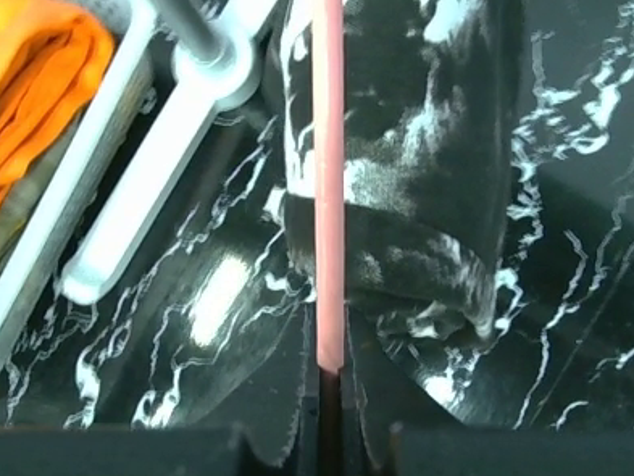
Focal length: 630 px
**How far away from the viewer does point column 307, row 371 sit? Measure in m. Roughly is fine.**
0.11 m

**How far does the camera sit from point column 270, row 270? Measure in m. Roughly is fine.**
0.44 m

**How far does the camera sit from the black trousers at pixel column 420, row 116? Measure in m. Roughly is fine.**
0.18 m

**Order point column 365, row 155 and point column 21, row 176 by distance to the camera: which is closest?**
Point column 365, row 155

